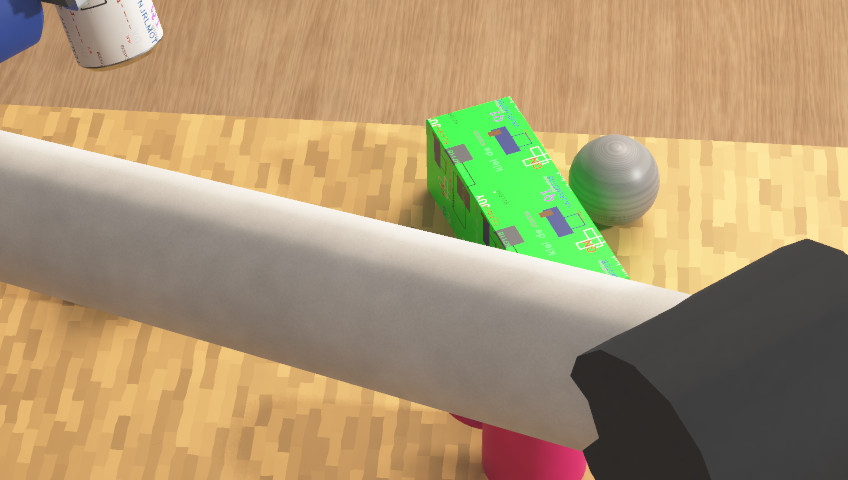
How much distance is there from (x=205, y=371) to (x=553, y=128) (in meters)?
1.28

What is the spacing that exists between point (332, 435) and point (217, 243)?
0.56 metres

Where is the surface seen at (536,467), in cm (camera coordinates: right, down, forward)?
(7.2, 14.6, 136.9)

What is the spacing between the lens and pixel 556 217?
4.858 ft

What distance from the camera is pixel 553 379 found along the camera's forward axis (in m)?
0.80

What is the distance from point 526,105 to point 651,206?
3.871 ft

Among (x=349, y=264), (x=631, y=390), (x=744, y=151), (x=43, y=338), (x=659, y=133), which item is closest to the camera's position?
(x=631, y=390)

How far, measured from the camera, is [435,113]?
271.6cm

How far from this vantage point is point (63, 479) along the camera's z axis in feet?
4.63

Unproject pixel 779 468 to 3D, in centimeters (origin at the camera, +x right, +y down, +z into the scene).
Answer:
(12.4, 7.9, 74.2)

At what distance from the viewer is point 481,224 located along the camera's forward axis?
149.7cm

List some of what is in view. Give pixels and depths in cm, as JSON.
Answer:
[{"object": "ball", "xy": [614, 179], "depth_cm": 152.5}]

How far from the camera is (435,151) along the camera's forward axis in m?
1.55

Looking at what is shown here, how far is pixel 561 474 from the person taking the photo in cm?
138.0

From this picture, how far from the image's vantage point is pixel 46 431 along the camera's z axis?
1441 mm

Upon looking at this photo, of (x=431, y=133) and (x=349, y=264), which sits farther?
(x=431, y=133)

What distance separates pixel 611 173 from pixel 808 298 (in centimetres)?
76.3

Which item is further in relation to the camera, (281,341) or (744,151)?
(744,151)
